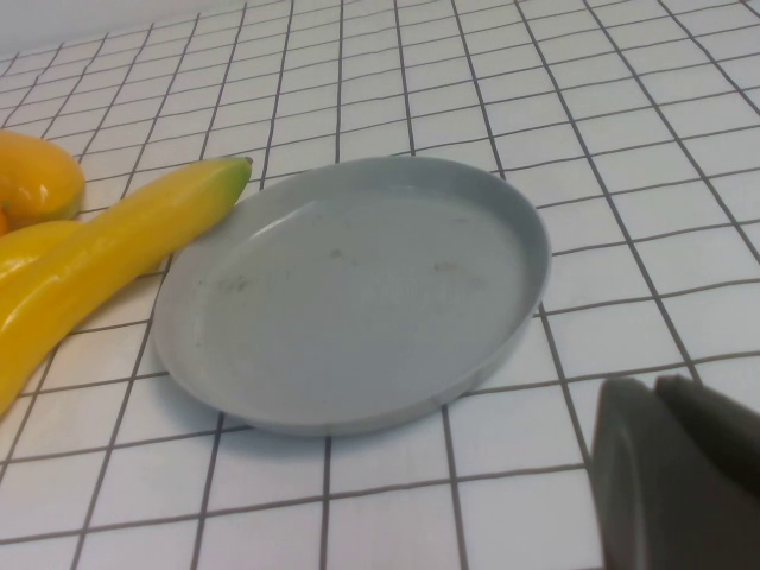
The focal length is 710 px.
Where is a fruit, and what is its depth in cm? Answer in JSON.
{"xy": [67, 284], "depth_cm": 34.0}
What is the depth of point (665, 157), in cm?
37.9
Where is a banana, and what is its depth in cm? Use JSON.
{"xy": [21, 246], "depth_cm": 37.5}
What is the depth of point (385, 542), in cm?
24.4
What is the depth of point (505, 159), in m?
0.41
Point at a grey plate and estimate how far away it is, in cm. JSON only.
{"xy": [371, 285], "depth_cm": 34.2}
